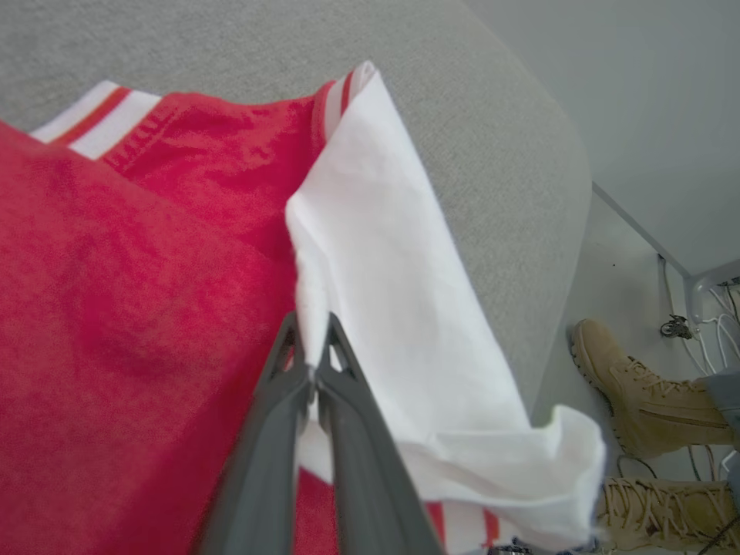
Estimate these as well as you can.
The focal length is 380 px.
Is the distance from the camera to the spot at pixel [494, 311] smaller than the distance from the camera to the spot at pixel [89, 441]? True or false? false
Distance of the spot at pixel [604, 116] from the lens? approximately 911 millimetres
Does the gap between the lens and the spot at pixel [262, 156] exceed 300 millimetres? True or false? false
Does the spot at pixel [199, 184] lie beyond 80 millimetres of the camera? True or false? true
What is the depth value of the spot at pixel [701, 356]? approximately 1132 millimetres
